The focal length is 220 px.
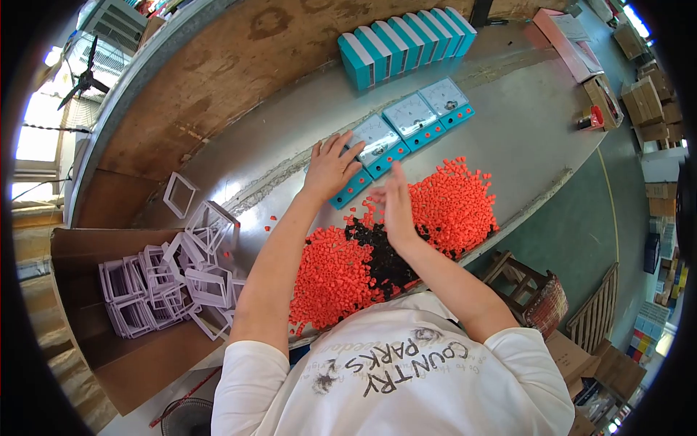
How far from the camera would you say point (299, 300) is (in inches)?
19.61

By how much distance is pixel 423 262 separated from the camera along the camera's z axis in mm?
355

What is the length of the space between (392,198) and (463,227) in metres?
0.217

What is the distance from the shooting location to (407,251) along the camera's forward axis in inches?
14.47

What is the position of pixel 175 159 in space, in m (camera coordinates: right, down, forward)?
(-0.513, -0.149, 0.473)

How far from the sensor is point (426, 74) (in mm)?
485

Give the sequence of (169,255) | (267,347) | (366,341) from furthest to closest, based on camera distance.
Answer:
(169,255), (366,341), (267,347)

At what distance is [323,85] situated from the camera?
50.0cm

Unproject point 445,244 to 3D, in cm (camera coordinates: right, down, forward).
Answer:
(20.6, 7.4, 46.8)

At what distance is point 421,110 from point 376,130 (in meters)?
0.116

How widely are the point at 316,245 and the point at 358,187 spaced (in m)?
0.158

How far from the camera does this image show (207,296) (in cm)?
50.3

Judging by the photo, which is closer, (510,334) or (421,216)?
(510,334)

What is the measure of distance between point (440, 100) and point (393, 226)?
320 mm

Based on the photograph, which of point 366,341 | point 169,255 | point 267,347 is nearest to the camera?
point 267,347

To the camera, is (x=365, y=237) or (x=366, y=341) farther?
(x=365, y=237)

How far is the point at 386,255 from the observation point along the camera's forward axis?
48.4 centimetres

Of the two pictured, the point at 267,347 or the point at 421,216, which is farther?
the point at 421,216

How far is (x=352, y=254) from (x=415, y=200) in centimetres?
18.4

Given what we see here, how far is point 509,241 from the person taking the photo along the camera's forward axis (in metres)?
1.192

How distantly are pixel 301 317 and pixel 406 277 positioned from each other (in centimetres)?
27.7

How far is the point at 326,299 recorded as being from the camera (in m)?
0.488

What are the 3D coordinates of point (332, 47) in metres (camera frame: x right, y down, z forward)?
(-0.052, -0.393, 0.426)
